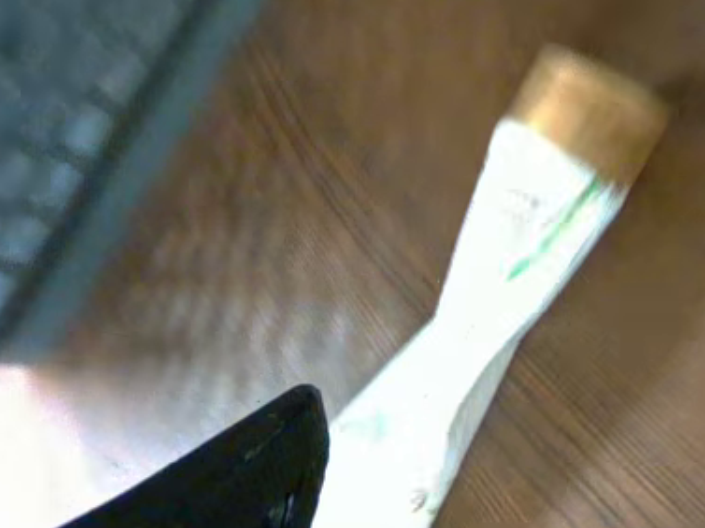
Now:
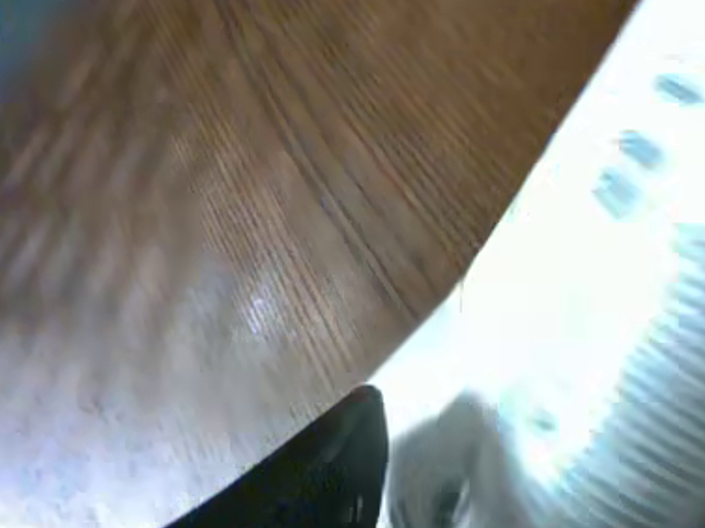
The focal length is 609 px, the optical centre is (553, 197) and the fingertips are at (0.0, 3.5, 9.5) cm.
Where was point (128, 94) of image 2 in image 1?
[235, 200]
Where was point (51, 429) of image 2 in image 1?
[212, 415]
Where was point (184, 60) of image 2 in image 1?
[271, 175]
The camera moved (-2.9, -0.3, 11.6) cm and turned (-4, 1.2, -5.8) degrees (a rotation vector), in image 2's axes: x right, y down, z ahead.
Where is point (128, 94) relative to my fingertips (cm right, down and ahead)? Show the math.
In image 1: (235, 200)
Lens distortion: small
Corrected for the turn = (235, 200) rotated by (4, -1.2, 5.8) degrees = (221, 124)
Shift in x = 221 - 128 = 93 px
Pixels from centre = 221 - 553 = -332 px
Depth = (focal length * move right - pixels from centre * move ahead) / shift = (609 * (-2.9) - (-332) * 11.6) / 93 = (-1766.1 - (-3851.2)) / 93 = 2085.1 / 93 = 22.4 cm
Right of the camera ≈ -15.9 cm
Down from the camera ≈ -3.8 cm
Offset = (right, down, depth) - fingertips = (-15.9, -3.8, 22.4) - (0.0, 3.5, 9.5) = (-15.9, -7.3, 12.9) cm
Between the fingers? no
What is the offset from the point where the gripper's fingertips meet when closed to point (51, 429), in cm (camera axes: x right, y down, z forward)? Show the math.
In image 1: (212, 415)
Lens distortion: small
Corrected for the turn = (212, 415) rotated by (4, -1.2, 5.8) degrees = (184, 335)
Shift in x = 184 - 51 = 133 px
Pixels from centre = 184 - 553 = -369 px
Depth = (focal length * move right - pixels from centre * move ahead) / shift = (609 * (-2.9) - (-369) * 11.6) / 133 = (-1766.1 - (-4280.4)) / 133 = 2514.3 / 133 = 18.9 cm
Right of the camera ≈ -15.8 cm
Down from the camera ≈ 7.3 cm
Offset = (right, down, depth) - fingertips = (-15.8, 7.3, 18.9) - (0.0, 3.5, 9.5) = (-15.8, 3.8, 9.4) cm
Between the fingers? no
